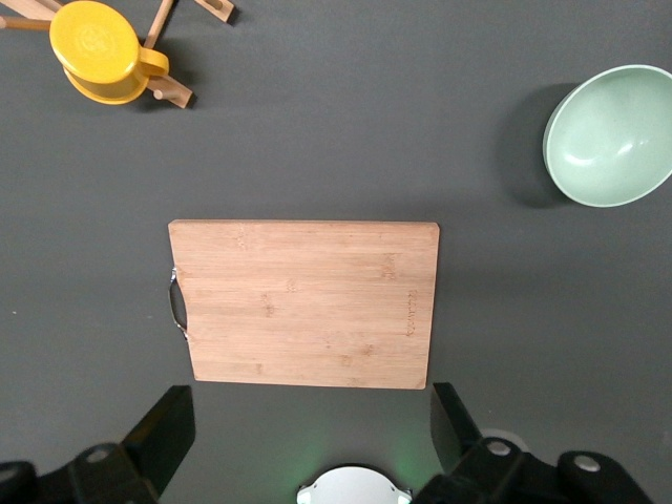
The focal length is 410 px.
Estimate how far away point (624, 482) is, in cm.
9.2
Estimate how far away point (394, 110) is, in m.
0.448
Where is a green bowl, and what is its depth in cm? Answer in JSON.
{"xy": [607, 137], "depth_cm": 43.4}
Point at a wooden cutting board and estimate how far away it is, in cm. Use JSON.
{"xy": [295, 301], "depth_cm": 52.6}
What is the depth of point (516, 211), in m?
0.479
